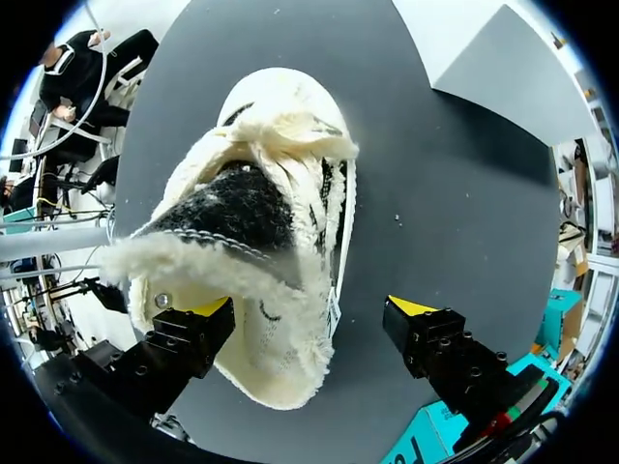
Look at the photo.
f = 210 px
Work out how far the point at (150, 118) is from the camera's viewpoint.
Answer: The distance between the camera and the point at (150, 118) comes out to 16.0 centimeters.
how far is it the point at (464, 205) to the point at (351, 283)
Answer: The Euclidean distance from the point at (464, 205) to the point at (351, 283) measures 13.0 centimeters.
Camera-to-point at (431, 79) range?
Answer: The point at (431, 79) has a depth from the camera of 13.7 centimeters.
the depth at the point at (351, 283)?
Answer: Judging by eye, the point at (351, 283) is 15.8 centimeters from the camera.
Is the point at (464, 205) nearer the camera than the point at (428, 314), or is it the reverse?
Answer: Between the point at (464, 205) and the point at (428, 314), the one closer to the camera is the point at (428, 314).
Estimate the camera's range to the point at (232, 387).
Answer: The distance between the lens and the point at (232, 387) is 17.0 centimeters.
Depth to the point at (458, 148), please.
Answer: Seen from the camera, the point at (458, 148) lies at a depth of 14.7 centimeters.
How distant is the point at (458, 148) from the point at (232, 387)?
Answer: Measured in 3D, the distance from the point at (232, 387) to the point at (458, 148) is 35.0 centimeters.
